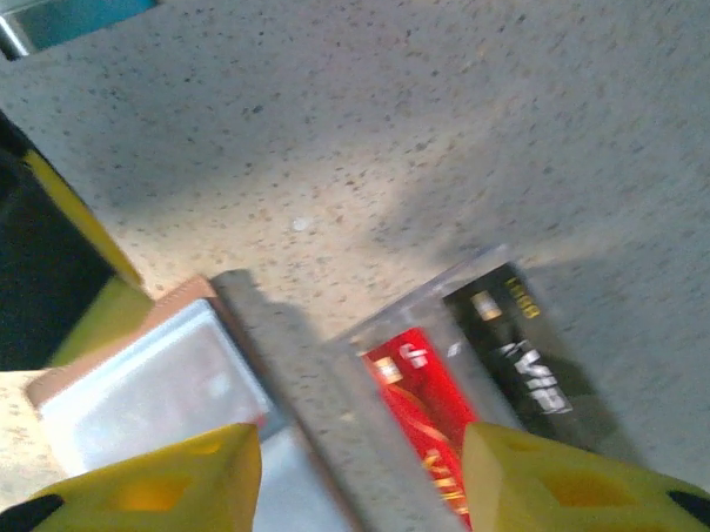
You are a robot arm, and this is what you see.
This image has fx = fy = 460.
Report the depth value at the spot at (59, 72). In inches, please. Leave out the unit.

9.6

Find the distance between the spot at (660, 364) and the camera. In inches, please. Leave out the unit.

8.3

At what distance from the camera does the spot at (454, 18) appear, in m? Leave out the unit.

0.235

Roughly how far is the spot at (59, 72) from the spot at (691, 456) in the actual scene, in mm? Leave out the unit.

366

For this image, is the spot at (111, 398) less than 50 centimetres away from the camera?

Yes

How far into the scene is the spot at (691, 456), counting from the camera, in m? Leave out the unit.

0.205

